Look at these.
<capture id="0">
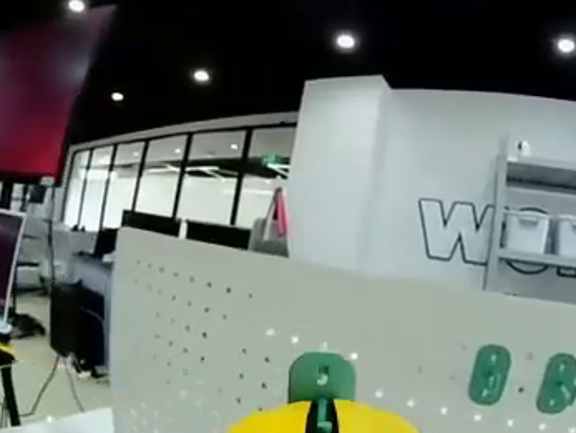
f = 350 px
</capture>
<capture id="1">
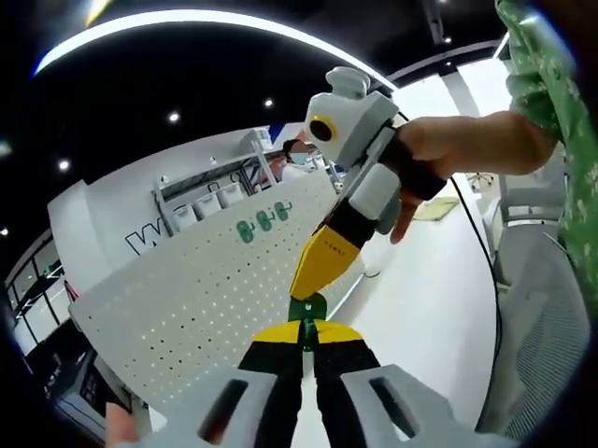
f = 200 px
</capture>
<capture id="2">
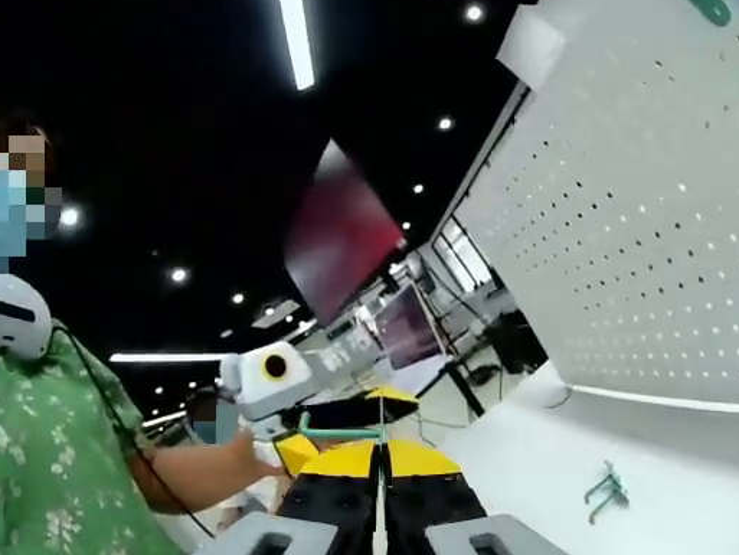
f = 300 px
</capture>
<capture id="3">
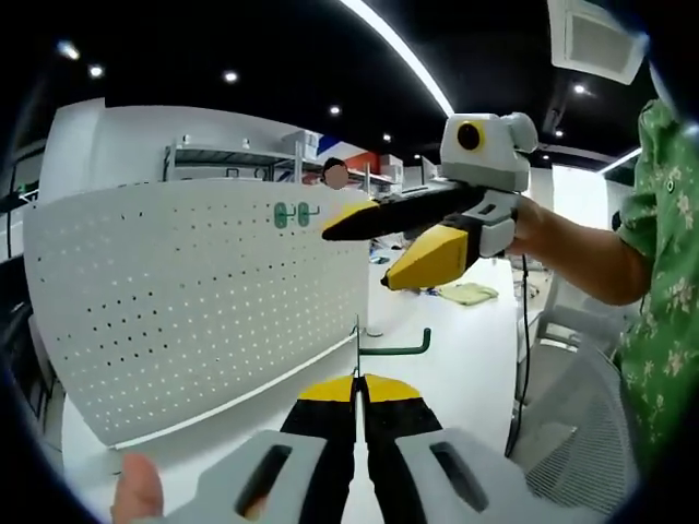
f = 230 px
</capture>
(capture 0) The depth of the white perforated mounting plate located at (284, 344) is 0.9 ft.
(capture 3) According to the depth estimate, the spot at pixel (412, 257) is 0.4 ft from the camera.
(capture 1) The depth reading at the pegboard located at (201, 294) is 1.0 ft.
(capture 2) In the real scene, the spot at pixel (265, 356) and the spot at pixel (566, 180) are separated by 1.1 ft, point to point.
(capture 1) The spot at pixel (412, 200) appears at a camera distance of 0.6 ft.
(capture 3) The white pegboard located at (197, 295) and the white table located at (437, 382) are 1.5 ft apart.
